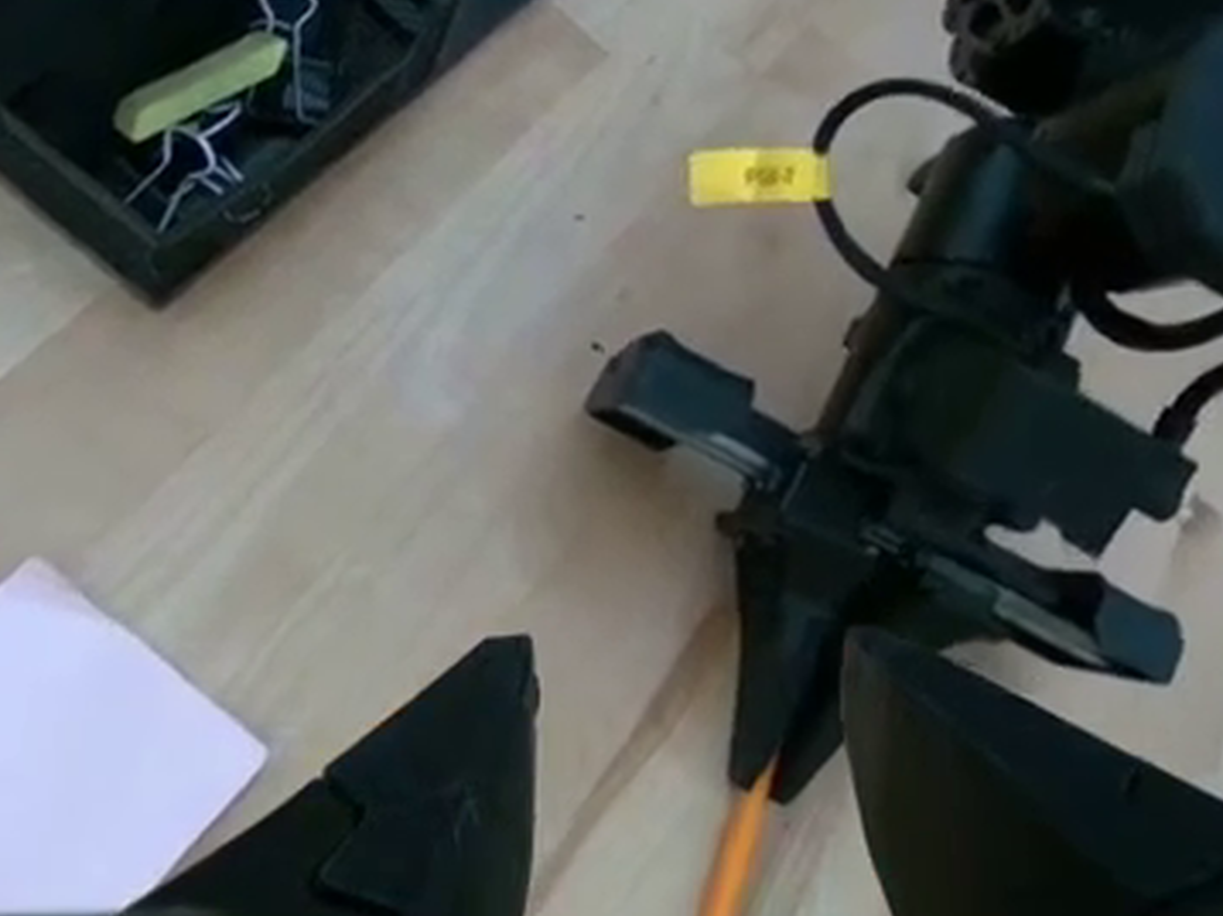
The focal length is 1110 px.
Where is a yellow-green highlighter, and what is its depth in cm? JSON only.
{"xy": [206, 83], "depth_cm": 29.6}
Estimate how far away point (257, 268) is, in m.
0.317
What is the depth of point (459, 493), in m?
0.317
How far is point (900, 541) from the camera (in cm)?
30.7
